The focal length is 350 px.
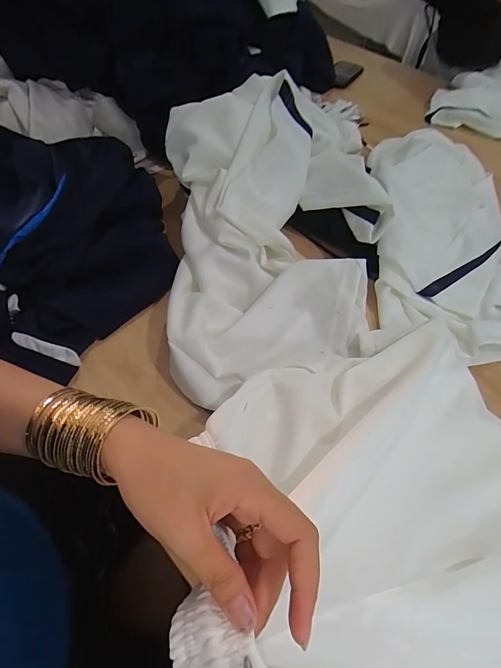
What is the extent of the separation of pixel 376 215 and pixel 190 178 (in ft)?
0.857

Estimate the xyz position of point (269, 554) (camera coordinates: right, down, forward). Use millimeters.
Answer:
(10, 120, 190)

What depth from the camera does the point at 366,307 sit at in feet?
1.549

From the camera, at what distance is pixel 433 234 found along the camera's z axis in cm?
48.7

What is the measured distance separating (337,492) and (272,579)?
114mm

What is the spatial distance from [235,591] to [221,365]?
0.244 metres

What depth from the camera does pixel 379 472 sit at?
304mm

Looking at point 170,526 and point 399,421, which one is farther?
point 399,421

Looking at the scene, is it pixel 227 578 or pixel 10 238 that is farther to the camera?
pixel 10 238

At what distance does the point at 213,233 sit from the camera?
0.453 metres

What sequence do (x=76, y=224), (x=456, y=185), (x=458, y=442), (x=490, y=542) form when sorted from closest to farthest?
(x=490, y=542) < (x=458, y=442) < (x=76, y=224) < (x=456, y=185)

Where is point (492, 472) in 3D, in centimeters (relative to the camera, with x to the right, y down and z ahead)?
(22.0, 12.6, 32.0)

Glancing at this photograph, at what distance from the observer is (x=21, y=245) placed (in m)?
0.399

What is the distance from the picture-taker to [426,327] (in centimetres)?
39.0

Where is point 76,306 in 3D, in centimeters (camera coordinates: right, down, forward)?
(-21.1, -3.3, 42.6)

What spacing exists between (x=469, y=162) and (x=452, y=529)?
0.602m

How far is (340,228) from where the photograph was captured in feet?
1.685

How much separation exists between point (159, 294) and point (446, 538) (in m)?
0.400

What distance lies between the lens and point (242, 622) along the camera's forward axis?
170mm

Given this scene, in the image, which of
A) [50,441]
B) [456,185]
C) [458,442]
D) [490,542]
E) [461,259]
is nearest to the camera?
[50,441]

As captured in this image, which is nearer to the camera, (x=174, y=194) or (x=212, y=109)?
(x=212, y=109)

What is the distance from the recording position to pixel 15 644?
254 millimetres

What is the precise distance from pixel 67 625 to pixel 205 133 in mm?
560
